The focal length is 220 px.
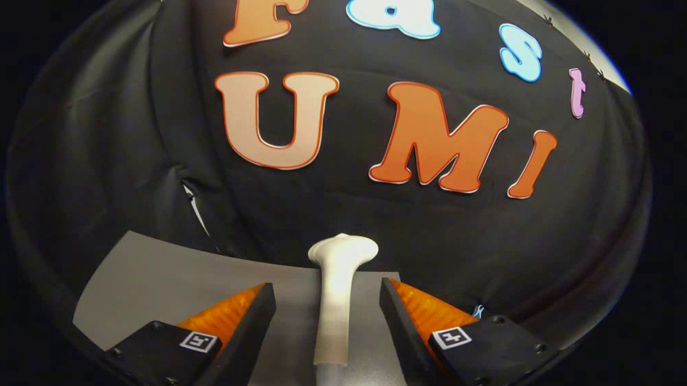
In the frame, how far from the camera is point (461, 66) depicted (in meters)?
0.431

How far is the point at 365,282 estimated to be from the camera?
0.318 m

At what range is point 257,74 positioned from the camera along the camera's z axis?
19.62 inches

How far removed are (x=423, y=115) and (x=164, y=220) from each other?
93.6cm

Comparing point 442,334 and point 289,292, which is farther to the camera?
point 289,292

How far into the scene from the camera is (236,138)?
0.617m

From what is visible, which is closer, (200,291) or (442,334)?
(442,334)

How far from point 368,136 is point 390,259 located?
495 millimetres

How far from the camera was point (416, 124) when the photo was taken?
52.8cm

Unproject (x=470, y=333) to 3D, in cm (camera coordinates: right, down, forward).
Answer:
(5.5, 6.7, 6.4)

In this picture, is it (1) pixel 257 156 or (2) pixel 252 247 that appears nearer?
(1) pixel 257 156

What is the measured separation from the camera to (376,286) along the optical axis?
1.032 ft

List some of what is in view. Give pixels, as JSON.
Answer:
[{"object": "black cloth wall", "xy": [112, 150]}, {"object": "white garment steamer", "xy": [337, 300]}]

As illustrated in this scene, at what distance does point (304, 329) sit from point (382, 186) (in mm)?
495

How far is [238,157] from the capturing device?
0.660 m

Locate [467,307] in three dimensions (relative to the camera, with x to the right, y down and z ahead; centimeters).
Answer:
(57.6, 58.4, 77.4)

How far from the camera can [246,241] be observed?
84.4cm

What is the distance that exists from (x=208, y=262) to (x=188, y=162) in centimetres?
56.3
